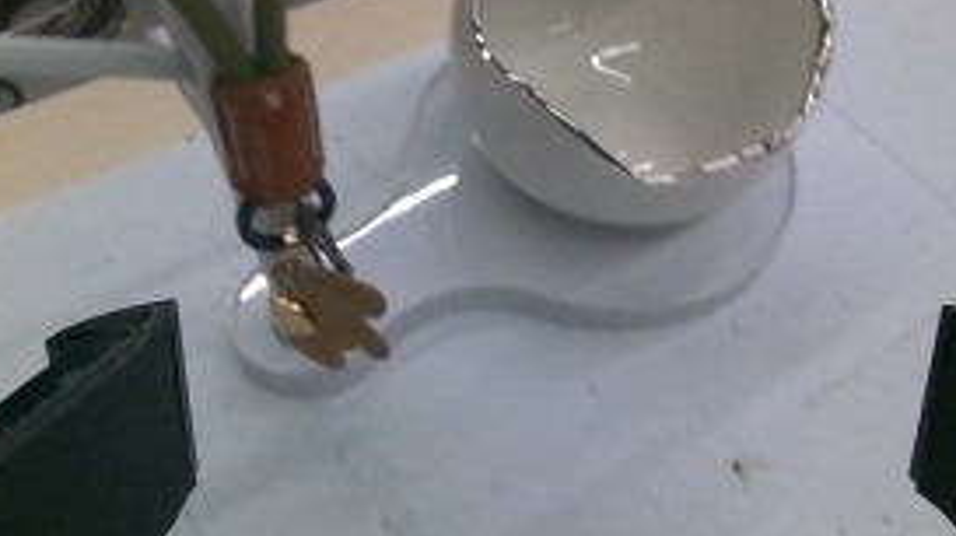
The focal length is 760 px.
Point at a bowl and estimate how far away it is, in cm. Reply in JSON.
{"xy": [642, 22], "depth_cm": 31.6}
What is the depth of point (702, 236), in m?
0.31
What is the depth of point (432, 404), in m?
0.28
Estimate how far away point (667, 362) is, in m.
0.29
